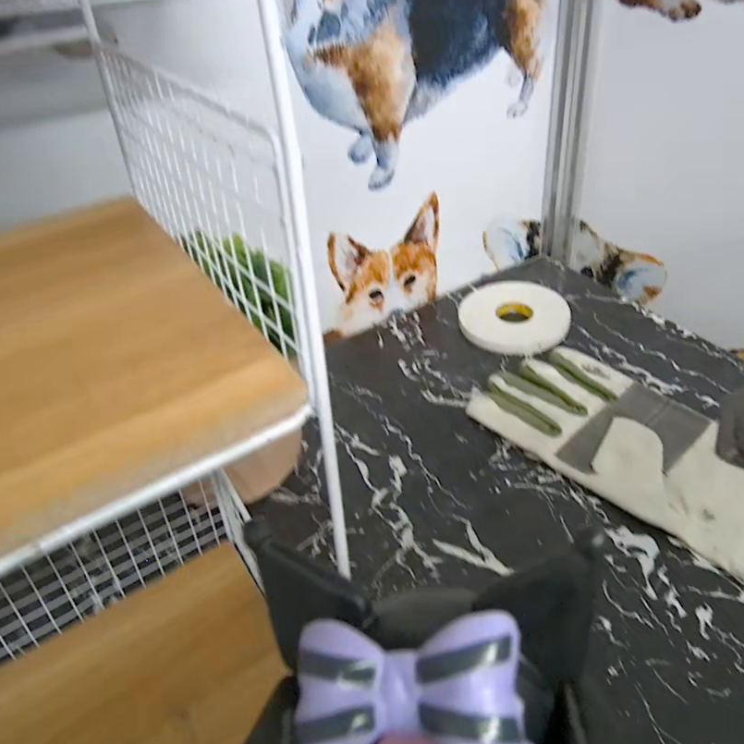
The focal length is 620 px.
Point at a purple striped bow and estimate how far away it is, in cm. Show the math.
Pixel: (441, 692)
Edges: (295, 718), (522, 706)
Size in pixels = √((522 - 295)² + (718 - 706)²) = 227 px
Physical size ≈ 2.7 cm
Distance = focal length · physical size / size in pixels = 620 · 2.7 / 227 = 7.4 cm
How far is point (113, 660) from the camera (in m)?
0.375
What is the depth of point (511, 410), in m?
0.556
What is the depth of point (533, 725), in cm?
7.8
